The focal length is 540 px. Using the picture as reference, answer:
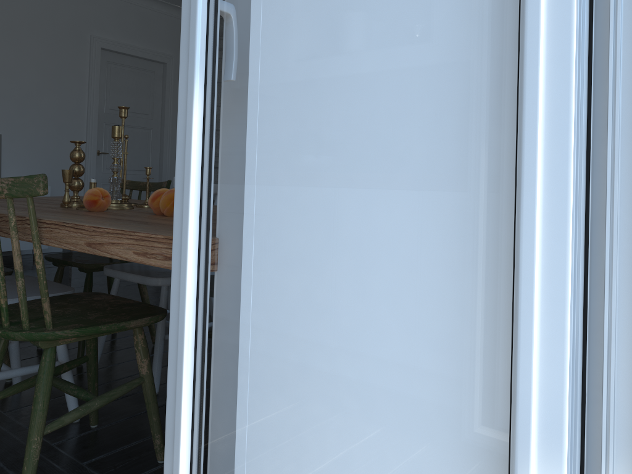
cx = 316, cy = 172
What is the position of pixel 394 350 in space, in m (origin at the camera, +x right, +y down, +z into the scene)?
(2.28, 5.21, 15.85)

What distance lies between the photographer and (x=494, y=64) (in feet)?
53.6

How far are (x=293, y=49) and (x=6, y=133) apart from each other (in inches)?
444

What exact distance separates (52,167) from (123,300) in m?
4.83

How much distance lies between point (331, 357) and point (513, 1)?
11.6 m

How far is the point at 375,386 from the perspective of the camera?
15.5m

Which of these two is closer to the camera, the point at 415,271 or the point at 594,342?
the point at 594,342

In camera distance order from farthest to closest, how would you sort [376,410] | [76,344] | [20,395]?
1. [376,410]
2. [76,344]
3. [20,395]

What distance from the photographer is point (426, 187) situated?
16789 millimetres

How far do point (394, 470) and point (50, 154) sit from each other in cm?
1291

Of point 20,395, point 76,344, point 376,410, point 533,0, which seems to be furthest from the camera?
point 376,410

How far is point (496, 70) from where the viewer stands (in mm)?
16365

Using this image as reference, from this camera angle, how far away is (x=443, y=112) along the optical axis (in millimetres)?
16728

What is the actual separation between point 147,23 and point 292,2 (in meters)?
9.49

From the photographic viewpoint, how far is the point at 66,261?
8.10ft

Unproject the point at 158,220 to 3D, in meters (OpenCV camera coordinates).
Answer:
(-0.43, 0.13, 1.47)

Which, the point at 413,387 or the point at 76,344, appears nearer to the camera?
the point at 76,344

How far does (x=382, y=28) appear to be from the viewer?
53.7 feet

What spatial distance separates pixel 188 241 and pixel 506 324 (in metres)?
16.7

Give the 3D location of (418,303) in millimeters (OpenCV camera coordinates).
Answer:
(3076, 3926, 16269)

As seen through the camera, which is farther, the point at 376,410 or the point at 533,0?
the point at 376,410

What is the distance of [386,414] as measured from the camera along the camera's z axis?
1519cm

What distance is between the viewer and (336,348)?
15.7m
